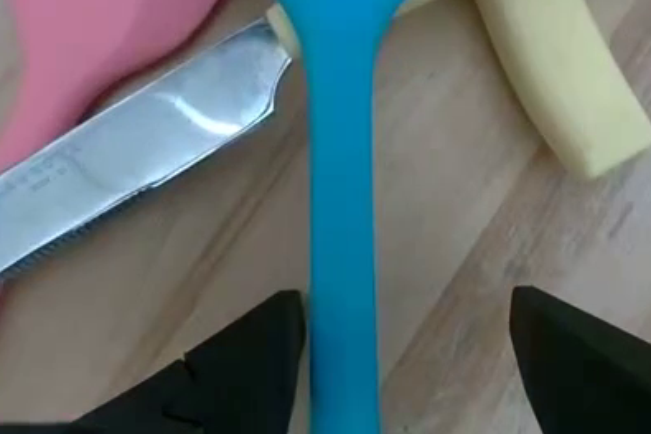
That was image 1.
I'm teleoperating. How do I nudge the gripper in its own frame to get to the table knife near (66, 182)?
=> 52 millimetres to the left, 33 millimetres up and 22 millimetres back in the gripper frame.
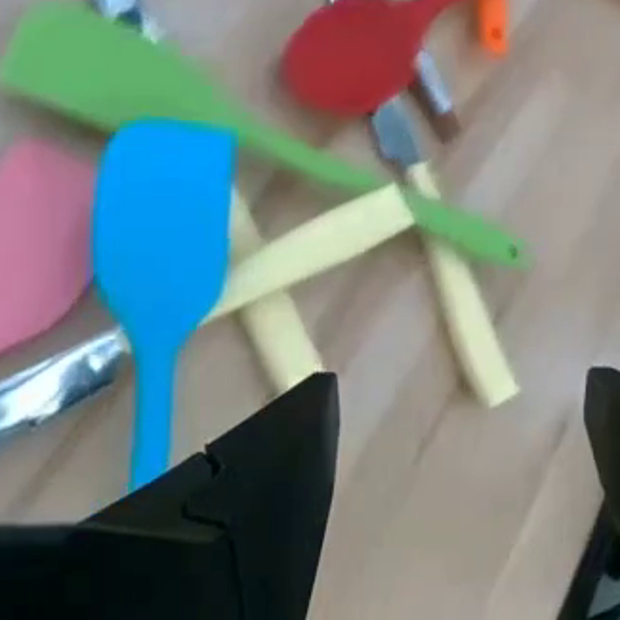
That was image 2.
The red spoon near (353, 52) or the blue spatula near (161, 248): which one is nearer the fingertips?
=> The blue spatula is nearest.
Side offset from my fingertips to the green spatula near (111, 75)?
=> Roughly 101 millimetres to the left for the green spatula near (111, 75).
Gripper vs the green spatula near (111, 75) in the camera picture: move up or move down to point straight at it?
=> The gripper should go up.
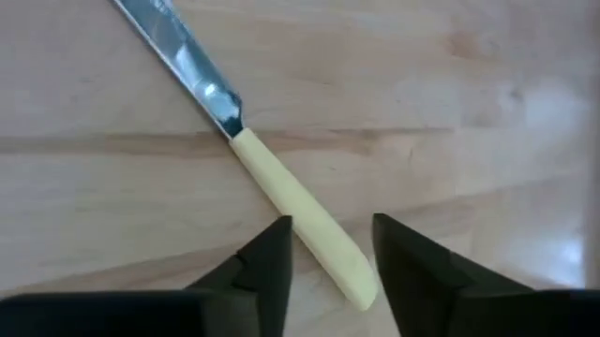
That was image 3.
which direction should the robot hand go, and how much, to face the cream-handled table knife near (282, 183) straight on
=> 19 millimetres to the left and 6 millimetres up, roughly.
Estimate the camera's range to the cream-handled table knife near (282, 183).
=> 131 millimetres.
